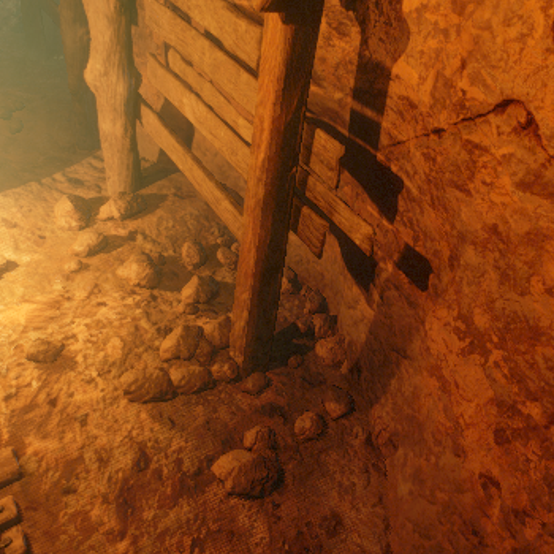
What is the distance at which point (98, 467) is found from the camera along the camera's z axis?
3351 mm

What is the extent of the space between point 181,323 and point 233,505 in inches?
57.7

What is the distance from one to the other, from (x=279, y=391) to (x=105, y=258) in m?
2.08

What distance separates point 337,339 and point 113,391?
1665 mm

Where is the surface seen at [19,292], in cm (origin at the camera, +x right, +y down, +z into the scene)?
(-207, 10, 443)

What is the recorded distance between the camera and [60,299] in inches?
171

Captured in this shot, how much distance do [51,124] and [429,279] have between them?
5.32m

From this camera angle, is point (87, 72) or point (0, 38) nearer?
point (87, 72)

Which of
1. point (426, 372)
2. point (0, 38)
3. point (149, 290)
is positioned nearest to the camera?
point (426, 372)

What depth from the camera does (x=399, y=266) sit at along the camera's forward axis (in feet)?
10.5

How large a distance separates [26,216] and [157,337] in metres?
2.05

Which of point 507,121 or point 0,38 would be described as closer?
point 507,121

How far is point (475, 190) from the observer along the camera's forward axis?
7.81 feet

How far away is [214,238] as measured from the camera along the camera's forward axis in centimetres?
511

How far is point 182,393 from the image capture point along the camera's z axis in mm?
3626

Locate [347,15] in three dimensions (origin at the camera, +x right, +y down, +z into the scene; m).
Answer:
(0.41, -1.52, 2.79)

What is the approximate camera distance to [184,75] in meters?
3.88

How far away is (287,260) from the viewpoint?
188 inches

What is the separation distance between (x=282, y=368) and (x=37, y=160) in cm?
383

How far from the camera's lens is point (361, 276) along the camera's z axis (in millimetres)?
3647

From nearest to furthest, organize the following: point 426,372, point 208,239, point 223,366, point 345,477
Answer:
point 426,372
point 345,477
point 223,366
point 208,239

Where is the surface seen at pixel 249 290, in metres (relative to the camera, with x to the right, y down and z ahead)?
(-0.16, 0.08, 3.34)
